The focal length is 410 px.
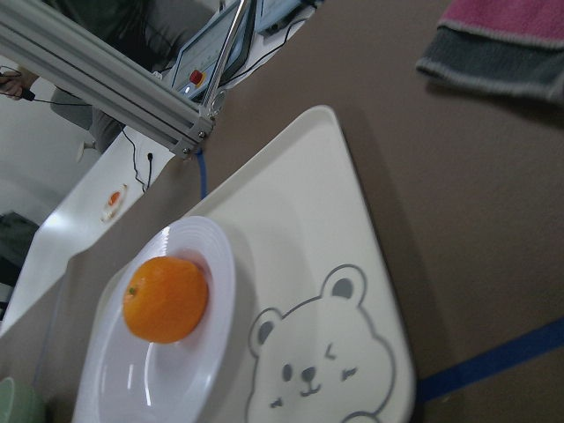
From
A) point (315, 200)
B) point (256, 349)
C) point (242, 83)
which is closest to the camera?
point (256, 349)

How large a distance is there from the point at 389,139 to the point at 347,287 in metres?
0.108

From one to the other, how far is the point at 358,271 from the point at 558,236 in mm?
111

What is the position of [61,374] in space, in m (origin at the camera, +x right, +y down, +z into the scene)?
(-0.310, 0.230, 0.568)

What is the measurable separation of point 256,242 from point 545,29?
25.1 centimetres

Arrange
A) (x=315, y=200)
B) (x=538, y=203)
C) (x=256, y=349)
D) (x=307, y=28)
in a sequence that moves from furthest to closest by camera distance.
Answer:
(x=307, y=28), (x=315, y=200), (x=256, y=349), (x=538, y=203)

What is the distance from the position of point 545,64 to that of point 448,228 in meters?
0.100

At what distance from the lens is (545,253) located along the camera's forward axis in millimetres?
181

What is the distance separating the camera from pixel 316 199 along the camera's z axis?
0.319m

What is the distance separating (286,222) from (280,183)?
4.5 centimetres

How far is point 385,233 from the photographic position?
0.831 feet

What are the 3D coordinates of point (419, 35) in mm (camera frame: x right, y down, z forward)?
(103, -131, 305)

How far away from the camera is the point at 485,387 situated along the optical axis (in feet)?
0.586

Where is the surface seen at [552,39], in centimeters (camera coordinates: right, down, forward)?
(14.3, -9.1, 21.5)

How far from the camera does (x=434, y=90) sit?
0.272 meters

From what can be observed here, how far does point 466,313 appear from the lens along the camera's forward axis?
19.7 cm

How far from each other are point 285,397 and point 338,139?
0.624ft

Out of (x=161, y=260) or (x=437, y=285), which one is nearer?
(x=437, y=285)

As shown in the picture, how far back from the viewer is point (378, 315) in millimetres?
233

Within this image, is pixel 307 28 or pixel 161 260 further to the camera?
pixel 307 28

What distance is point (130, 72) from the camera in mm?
459

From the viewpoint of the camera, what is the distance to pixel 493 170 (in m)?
0.217
